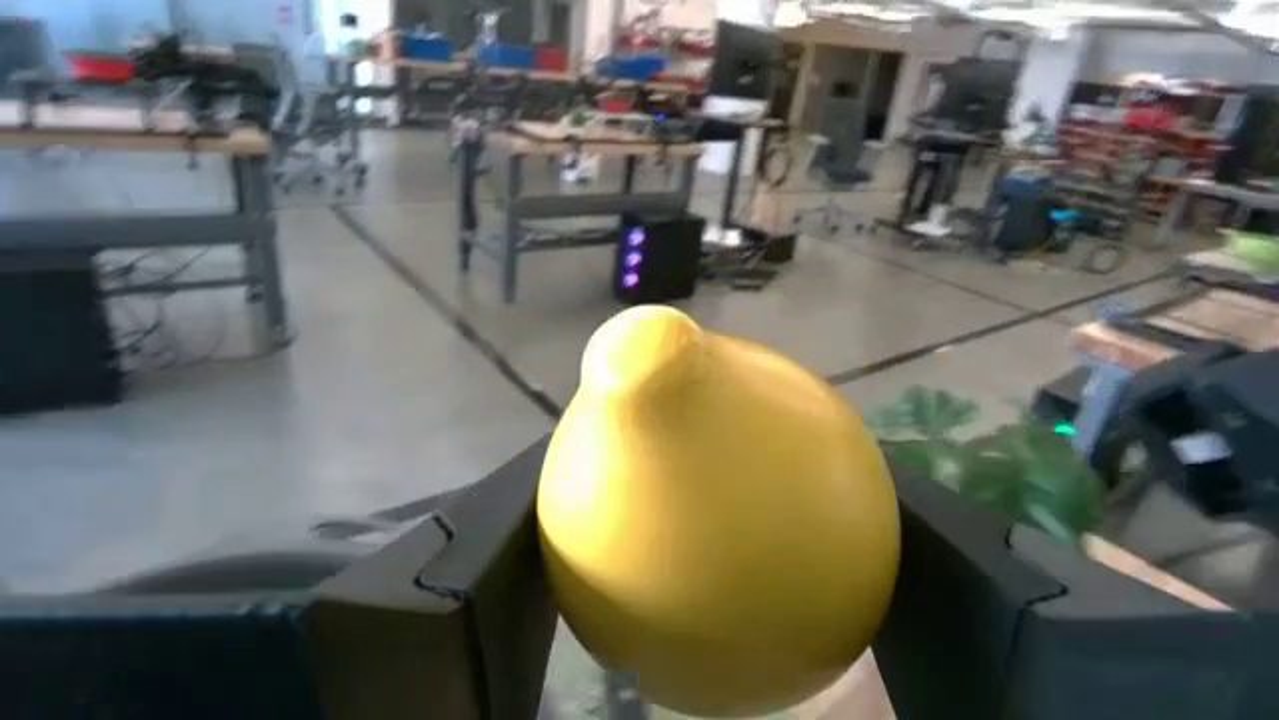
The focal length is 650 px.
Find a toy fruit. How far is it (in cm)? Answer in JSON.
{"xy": [716, 501], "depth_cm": 6.7}
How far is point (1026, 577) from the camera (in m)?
0.062
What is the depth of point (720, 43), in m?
3.899
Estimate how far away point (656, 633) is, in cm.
6.8
